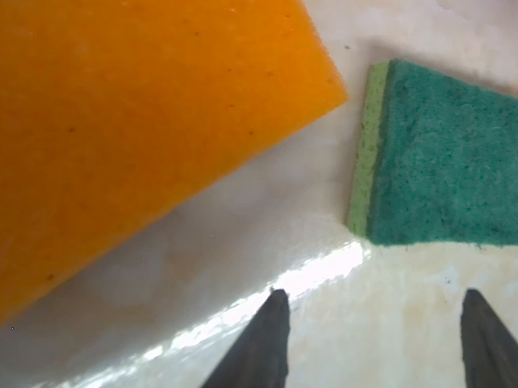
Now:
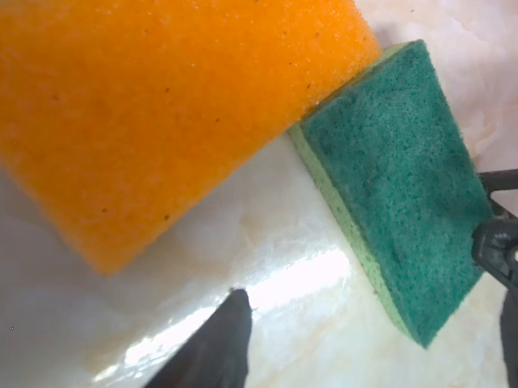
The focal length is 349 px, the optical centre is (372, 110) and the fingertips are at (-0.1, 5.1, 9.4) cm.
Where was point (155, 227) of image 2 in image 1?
[35, 288]
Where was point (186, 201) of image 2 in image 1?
[79, 258]
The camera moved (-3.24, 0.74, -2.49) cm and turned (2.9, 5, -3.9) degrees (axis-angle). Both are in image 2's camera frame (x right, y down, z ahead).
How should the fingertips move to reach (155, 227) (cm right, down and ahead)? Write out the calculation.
Same point in image 1: (35, 288)
Lens distortion: small
Without the rotation = (35, 288) rotated by (-2.9, -5, 3.9) degrees = (-55, 302)
Shift in x = -55 - 155 = -210 px
Pixels from centre = -55 - 372 = -427 px
Depth = (focal length * move right - pixels from centre * move ahead) / shift = (349 * (-3.24) - (-427) * (-2.49)) / (-210) = (-1130.76 - 1063.23) / (-210) = -2193.99 / (-210) = 10.4 cm
Right of the camera ≈ -6.5 cm
Down from the camera ≈ 3.3 cm
Offset = (right, down, depth) - fingertips = (-6.5, 3.3, 10.4) - (-0.1, 5.1, 9.4) = (-6.4, -1.8, 1.0) cm
Between the fingers? no
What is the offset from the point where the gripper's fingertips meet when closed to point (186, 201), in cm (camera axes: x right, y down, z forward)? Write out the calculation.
Same point in image 1: (79, 258)
Lens distortion: small
Without the rotation = (79, 258) rotated by (-2.9, -5, 3.9) degrees = (3, 269)
Shift in x = 3 - 186 = -183 px
Pixels from centre = 3 - 372 = -369 px
Depth = (focal length * move right - pixels from centre * move ahead) / shift = (349 * (-3.24) - (-369) * (-2.49)) / (-183) = (-1130.76 - 918.81) / (-183) = -2049.57 / (-183) = 11.2 cm
Right of the camera ≈ -6.0 cm
Down from the camera ≈ 2.7 cm
Offset = (right, down, depth) - fingertips = (-6.0, 2.7, 11.2) - (-0.1, 5.1, 9.4) = (-5.9, -2.4, 1.8) cm
Between the fingers? no
